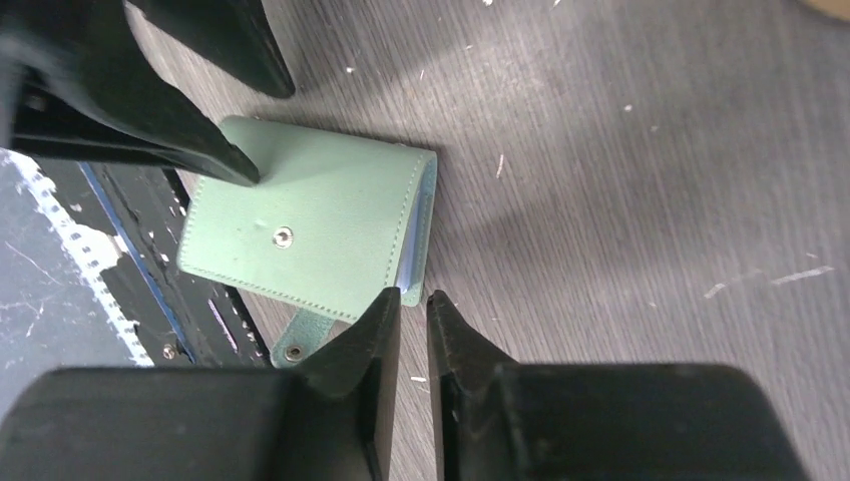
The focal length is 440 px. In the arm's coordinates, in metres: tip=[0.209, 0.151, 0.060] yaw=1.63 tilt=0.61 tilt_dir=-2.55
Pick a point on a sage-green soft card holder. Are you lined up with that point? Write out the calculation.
Sage-green soft card holder: at (344, 190)
Going straight down, the gripper lands at: (453, 245)
Offset right in the image ≈ -0.038 m
Offset up in the image ≈ 0.028 m
Image right, in the arm's axes = (cos(yaw), sin(yaw)) = (cos(1.63), sin(1.63)) = (-0.059, 0.998)
Image up, in the arm's axes = (-sin(yaw), cos(yaw)) = (-0.998, -0.059)
Move = offset right × image right + offset up × image up = -0.038 × (-0.059, 0.998) + 0.028 × (-0.998, -0.059) = (-0.026, -0.040) m
Goal = tip + move = (0.209, 0.151) + (-0.026, -0.040) = (0.183, 0.111) m
Length of the move = √((-0.026)² + (-0.040)²) = 0.048 m
Lined up (within 0.02 m)? 0.048 ≥ 0.02, so no
